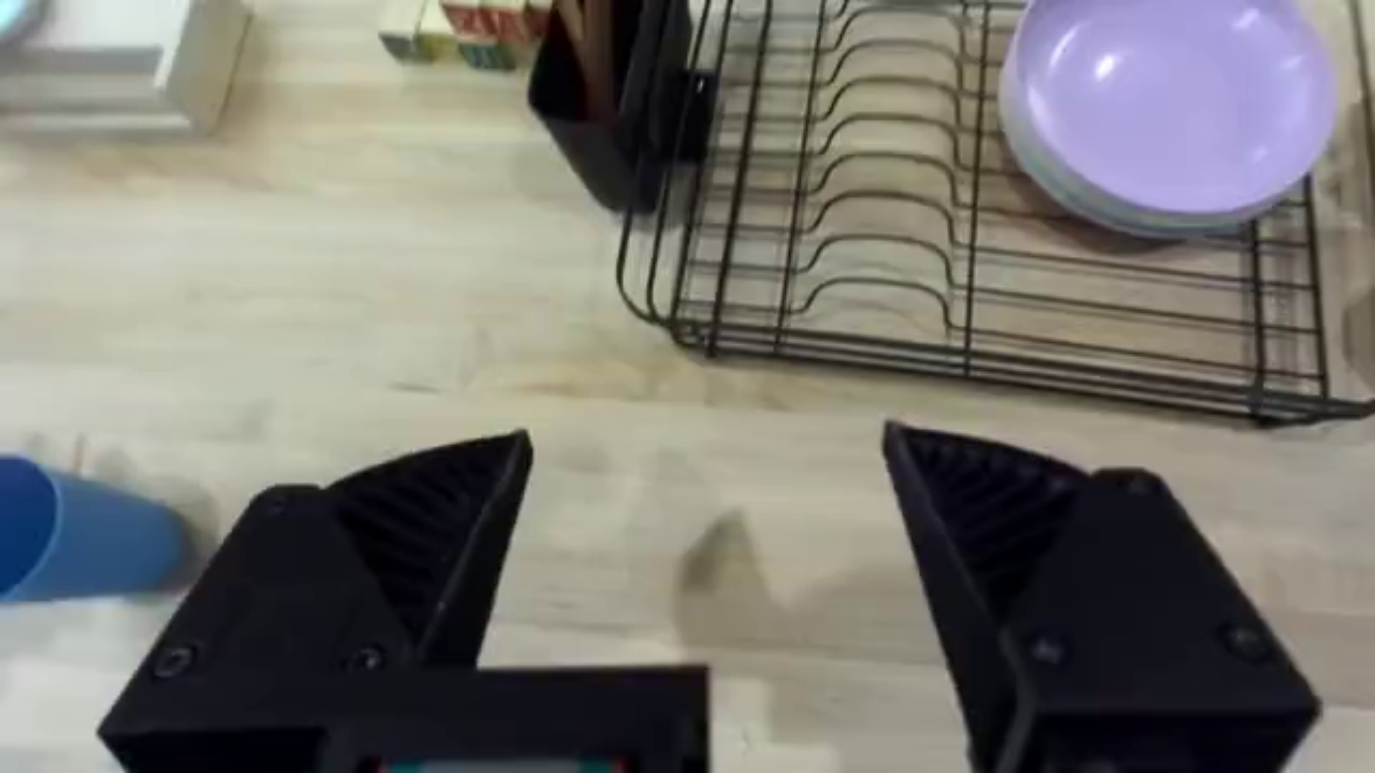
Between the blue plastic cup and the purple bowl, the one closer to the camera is the blue plastic cup.
